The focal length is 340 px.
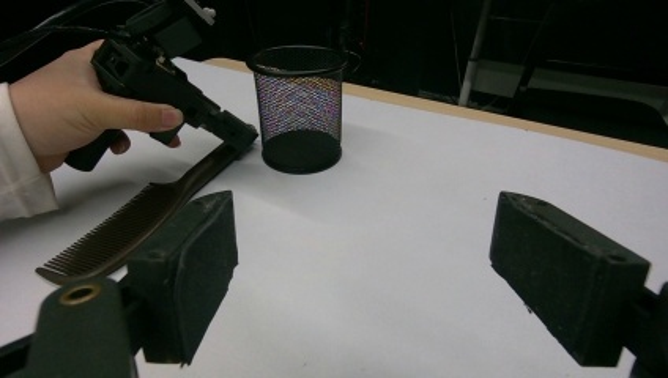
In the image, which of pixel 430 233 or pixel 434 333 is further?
pixel 430 233

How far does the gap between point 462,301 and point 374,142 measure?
20.8cm

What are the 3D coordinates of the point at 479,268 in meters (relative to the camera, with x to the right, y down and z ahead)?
(0.102, 0.055, 0.237)

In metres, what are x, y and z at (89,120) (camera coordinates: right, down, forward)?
(-0.168, -0.047, 0.233)

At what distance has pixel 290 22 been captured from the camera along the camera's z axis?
1.578m

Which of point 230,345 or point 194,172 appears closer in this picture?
point 230,345

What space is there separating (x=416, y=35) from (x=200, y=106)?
173.4 cm

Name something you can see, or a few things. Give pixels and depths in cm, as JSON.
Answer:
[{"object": "cup", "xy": [301, 107], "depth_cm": 29.0}]

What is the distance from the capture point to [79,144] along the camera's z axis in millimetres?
246

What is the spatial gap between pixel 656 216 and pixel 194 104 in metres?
0.390

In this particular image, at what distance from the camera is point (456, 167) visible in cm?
34.1

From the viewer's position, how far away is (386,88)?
200.8 cm

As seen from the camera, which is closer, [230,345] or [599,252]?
[599,252]

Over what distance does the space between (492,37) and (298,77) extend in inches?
70.52

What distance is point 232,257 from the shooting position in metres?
0.094

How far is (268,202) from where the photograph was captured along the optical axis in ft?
0.965

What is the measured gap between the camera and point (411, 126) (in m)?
0.413

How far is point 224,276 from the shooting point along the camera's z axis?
0.088 meters
